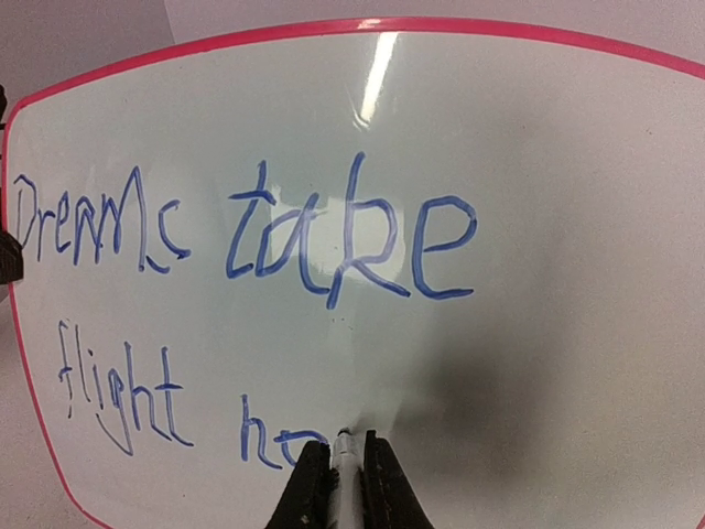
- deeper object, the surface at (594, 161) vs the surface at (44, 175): the surface at (44, 175)
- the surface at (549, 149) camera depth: 103mm
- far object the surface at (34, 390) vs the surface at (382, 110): the surface at (34, 390)
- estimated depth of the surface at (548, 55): 98mm
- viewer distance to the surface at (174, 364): 149mm
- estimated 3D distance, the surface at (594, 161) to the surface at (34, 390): 324mm
